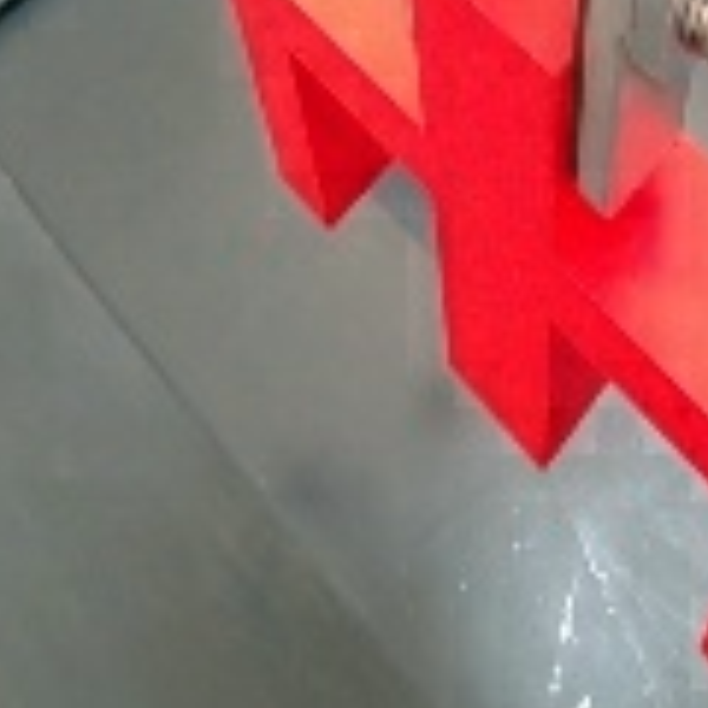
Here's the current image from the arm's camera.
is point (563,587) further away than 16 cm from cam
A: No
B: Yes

B

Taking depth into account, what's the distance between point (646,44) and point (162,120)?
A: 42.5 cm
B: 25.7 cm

A

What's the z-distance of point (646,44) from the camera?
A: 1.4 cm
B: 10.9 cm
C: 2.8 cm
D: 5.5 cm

B

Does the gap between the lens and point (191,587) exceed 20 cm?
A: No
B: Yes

B

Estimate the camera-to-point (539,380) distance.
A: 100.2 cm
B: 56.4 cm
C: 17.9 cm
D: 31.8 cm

C

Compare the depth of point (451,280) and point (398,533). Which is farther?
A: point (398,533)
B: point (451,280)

A

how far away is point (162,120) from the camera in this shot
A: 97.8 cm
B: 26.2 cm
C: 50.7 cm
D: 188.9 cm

C

